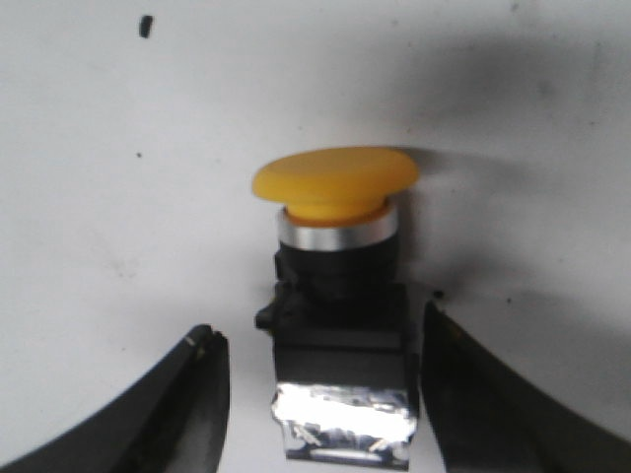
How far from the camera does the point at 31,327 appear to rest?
0.17 m

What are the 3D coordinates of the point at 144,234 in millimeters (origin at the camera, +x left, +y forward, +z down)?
(52, 152, 3)

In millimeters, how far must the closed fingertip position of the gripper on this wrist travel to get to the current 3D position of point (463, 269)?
47

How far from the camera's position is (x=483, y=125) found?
12.4cm

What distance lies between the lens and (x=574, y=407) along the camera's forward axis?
0.454ft

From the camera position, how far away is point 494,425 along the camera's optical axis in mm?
73

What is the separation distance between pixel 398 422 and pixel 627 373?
0.07 metres

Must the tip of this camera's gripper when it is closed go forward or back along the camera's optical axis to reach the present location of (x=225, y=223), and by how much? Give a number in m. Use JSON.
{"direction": "forward", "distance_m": 0.029}

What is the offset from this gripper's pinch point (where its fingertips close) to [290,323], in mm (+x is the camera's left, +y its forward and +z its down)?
(8, 0, -8)

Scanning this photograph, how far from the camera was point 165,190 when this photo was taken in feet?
0.48

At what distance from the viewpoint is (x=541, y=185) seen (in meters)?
0.12

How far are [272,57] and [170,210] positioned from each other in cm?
5.5

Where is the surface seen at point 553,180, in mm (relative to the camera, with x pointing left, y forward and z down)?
(-61, 124, -11)

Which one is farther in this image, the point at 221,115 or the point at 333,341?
the point at 221,115

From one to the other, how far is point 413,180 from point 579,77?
1.94 inches

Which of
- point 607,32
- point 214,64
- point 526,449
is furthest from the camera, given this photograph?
point 214,64

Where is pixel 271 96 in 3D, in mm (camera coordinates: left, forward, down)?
(11, 132, -35)

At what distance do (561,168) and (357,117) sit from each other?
53 millimetres

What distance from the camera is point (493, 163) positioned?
0.412 feet

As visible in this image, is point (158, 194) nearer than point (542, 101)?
No

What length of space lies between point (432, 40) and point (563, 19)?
0.097 feet

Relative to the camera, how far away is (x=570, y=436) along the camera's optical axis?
68 millimetres

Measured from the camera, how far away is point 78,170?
0.494ft

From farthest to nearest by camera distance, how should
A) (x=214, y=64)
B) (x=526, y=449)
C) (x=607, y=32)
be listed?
(x=214, y=64) → (x=607, y=32) → (x=526, y=449)

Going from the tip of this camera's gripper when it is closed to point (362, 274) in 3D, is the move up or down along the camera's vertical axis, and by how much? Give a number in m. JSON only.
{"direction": "up", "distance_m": 0.021}

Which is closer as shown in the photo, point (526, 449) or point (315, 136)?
point (526, 449)

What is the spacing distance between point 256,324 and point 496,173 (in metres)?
0.07
